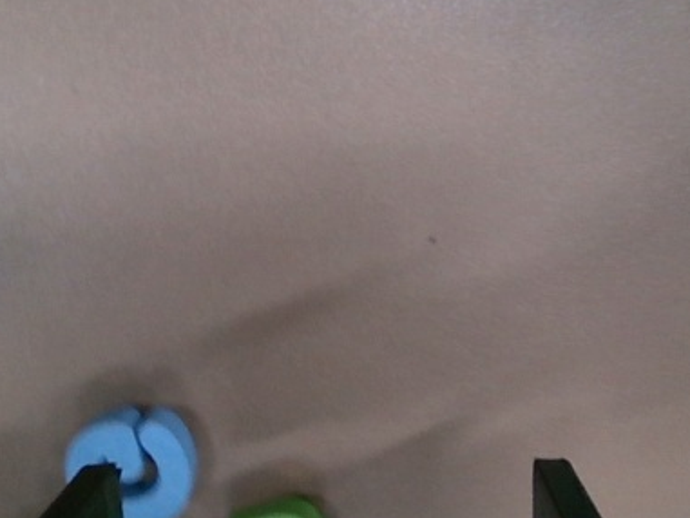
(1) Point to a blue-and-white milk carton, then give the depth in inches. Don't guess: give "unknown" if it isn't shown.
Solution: unknown
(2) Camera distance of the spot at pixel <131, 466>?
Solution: Approx. 7.1 inches
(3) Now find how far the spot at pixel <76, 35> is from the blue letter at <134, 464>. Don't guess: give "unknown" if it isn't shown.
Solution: Approx. 4.2 inches
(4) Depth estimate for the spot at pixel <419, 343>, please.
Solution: Approx. 7.1 inches
